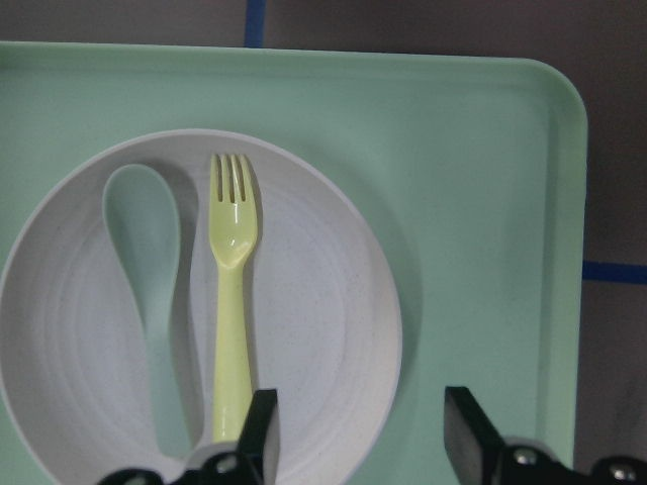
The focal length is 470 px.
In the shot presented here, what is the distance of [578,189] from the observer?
9.56 inches

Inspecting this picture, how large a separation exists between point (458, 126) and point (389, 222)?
6.2 centimetres

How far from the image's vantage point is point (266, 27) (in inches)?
9.91

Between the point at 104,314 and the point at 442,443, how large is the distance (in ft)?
0.623

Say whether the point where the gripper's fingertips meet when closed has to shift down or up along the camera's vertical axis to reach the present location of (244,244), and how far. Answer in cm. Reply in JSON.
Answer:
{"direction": "up", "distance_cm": 5.8}

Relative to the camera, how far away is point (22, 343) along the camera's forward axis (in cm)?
23.5

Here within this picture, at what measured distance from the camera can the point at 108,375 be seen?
0.249 metres

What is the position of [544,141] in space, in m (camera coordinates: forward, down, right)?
(0.247, -0.054, 0.115)

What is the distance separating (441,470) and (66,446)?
192 mm

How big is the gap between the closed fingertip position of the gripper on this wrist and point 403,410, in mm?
94

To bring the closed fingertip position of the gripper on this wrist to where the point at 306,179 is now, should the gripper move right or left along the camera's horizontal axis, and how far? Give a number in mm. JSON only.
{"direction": "left", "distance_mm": 21}

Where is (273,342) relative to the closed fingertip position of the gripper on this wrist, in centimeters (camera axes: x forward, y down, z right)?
(8.7, -0.6, -3.9)

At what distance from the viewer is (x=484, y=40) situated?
248mm

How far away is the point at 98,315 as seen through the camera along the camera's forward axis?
249 millimetres

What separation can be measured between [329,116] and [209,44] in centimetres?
7.5

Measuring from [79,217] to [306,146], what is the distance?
0.122 meters

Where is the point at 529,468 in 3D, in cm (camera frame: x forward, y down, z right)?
(10.5, 5.0, 4.6)

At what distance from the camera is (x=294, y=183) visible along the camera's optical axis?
0.235m

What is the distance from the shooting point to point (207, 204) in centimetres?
24.5

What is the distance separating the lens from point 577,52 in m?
0.247

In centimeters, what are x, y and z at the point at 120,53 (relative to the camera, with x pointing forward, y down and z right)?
(25.0, -10.2, -10.9)

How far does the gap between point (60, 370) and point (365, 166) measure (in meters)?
0.192
